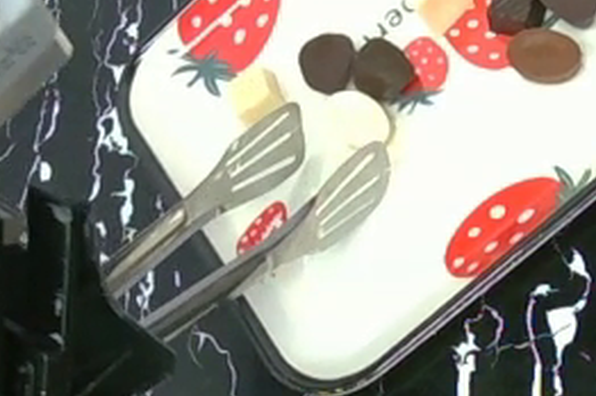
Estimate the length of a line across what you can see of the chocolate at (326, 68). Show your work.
Physical size ≈ 3.2 cm
Opposite edges: (326, 35), (326, 94)
Size in the image = 94 - 35 = 59 px
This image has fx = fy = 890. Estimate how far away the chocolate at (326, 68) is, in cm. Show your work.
Distance from the camera = focal length × physical size / size in the image = 890 × 3.2 / 59 = 48.3 cm
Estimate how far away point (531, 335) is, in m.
0.41
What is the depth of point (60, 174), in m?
0.56
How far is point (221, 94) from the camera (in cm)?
51.6
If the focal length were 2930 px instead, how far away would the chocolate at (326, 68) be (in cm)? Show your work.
Distance from the camera = focal length × physical size / size in the image = 2930 × 3.2 / 59 = 158.9 cm
